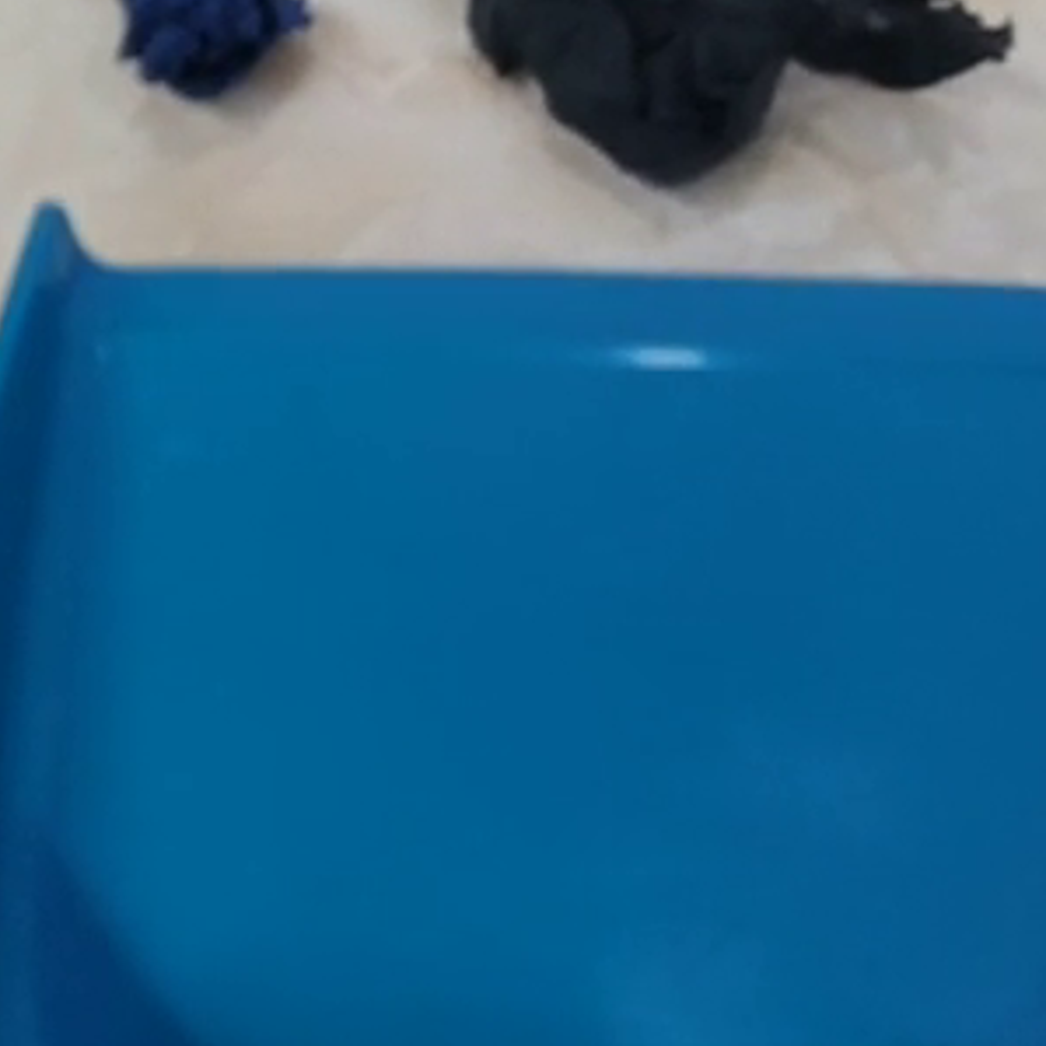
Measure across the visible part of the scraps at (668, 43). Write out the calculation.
True span ≈ 7.5 cm
Edges: (474, 43), (1009, 43)
Span in pixels = 1009 - 474 = 535 px
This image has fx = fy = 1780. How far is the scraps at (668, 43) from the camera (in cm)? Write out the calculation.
Distance from the camera = focal length · true span / span in pixels = 1780 · 7.5 / 535 = 25.0 cm
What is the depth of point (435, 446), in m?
0.168
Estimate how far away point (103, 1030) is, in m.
0.136
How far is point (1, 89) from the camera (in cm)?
24.1
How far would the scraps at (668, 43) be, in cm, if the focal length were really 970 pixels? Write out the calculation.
Distance from the camera = focal length · true span / span in pixels = 970 · 7.5 / 535 = 13.6 cm
